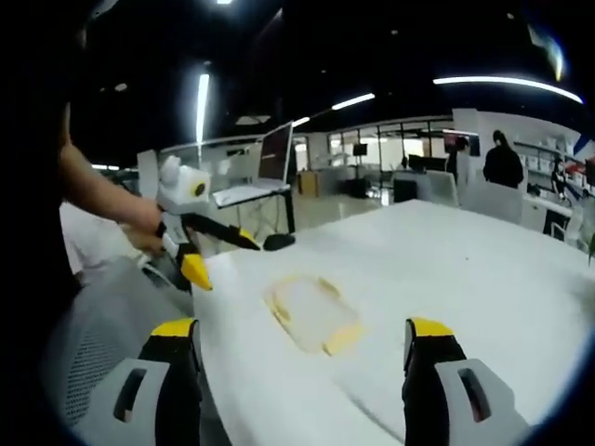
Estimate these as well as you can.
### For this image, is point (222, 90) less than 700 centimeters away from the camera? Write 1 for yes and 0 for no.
1

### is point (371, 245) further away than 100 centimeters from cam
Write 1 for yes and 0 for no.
0

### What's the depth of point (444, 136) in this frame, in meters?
approx. 2.188 meters

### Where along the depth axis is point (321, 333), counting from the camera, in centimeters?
approx. 26.1 centimeters

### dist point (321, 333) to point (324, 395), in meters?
approx. 0.104 meters

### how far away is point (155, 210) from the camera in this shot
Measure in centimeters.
approx. 23.4 centimeters

